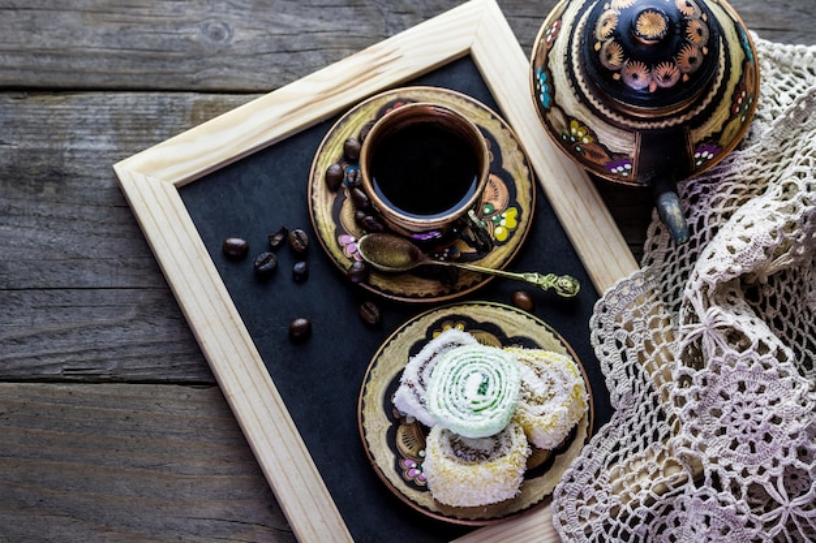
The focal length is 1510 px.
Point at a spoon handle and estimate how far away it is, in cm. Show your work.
Pixel: (533, 279)
Endpoints: (449, 263), (580, 288)
Size in the image = √((580 - 449)² + (288 - 263)²) = 133 px
Real size ≈ 6.8 cm
Depth = focal length · real size / size in the image = 1510 · 6.8 / 133 = 77.2 cm
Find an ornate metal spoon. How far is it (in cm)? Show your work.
Pixel: (412, 257)
Endpoints: (357, 246), (579, 288)
Size in the image = √((579 - 357)² + (288 - 246)²) = 226 px
Real size ≈ 11.3 cm
Depth = focal length · real size / size in the image = 1510 · 11.3 / 226 = 75.5 cm
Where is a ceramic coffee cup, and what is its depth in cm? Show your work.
Pixel: (428, 173)
Endpoints: (393, 110), (479, 251)
Size in the image = √((479 - 393)² + (251 - 110)²) = 165 px
Real size ≈ 8.1 cm
Depth = focal length · real size / size in the image = 1510 · 8.1 / 165 = 74.1 cm
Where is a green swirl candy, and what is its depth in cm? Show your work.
Pixel: (473, 391)
Endpoints: (439, 425), (511, 356)
Size in the image = √((511 - 439)² + (425 - 356)²) = 100 px
Real size ≈ 4.8 cm
Depth = focal length · real size / size in the image = 1510 · 4.8 / 100 = 72.5 cm
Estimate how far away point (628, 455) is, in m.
0.750
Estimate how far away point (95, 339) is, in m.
0.804
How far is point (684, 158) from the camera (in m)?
0.732
